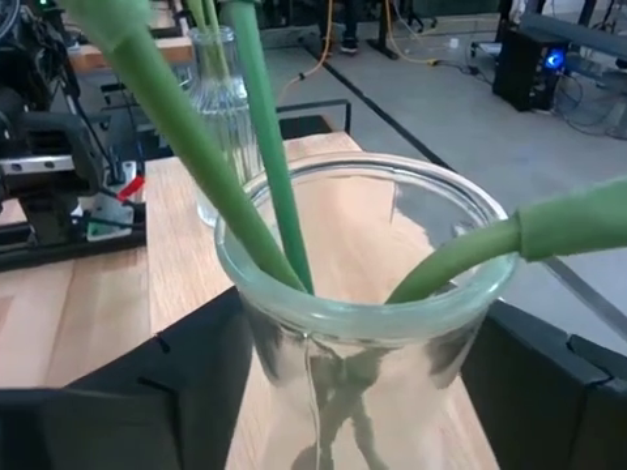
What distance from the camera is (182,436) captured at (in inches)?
2.49

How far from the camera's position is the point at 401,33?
167.78 inches

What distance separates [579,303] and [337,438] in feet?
5.708

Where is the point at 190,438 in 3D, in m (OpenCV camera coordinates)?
(-0.019, 0.032, 0.066)

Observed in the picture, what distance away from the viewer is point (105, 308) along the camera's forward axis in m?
0.436

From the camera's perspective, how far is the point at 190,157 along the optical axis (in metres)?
0.063

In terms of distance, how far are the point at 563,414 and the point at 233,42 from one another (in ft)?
0.812

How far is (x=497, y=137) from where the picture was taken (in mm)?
2580

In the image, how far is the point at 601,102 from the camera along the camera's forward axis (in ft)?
9.334

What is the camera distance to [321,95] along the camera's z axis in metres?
3.182

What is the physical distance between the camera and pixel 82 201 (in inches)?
20.23

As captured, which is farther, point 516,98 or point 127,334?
point 516,98

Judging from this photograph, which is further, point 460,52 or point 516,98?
point 460,52

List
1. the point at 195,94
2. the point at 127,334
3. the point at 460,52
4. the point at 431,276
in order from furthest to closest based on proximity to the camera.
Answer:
the point at 460,52
the point at 127,334
the point at 195,94
the point at 431,276

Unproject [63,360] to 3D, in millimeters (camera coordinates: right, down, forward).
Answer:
(-227, 115, 387)

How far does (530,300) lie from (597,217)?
167.9 cm
